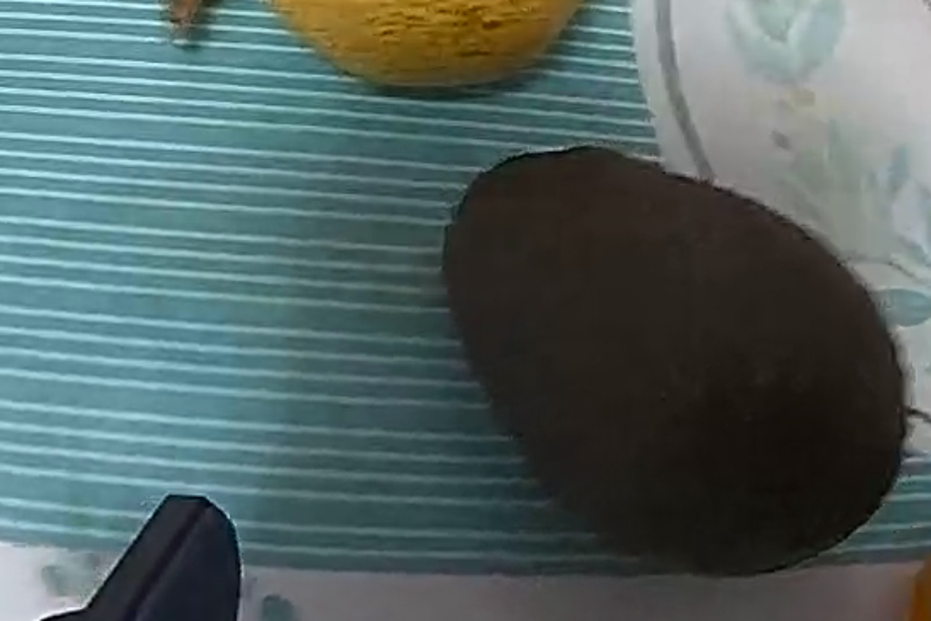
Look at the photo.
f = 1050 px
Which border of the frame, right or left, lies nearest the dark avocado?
right
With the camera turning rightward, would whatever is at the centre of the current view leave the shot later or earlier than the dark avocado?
earlier
